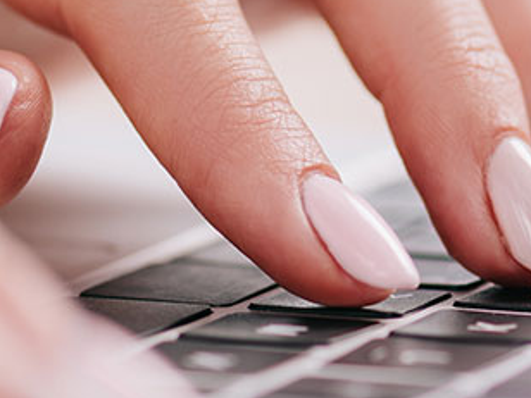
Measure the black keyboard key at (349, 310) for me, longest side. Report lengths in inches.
0.7 inches
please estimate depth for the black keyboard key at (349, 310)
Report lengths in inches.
10.3 inches
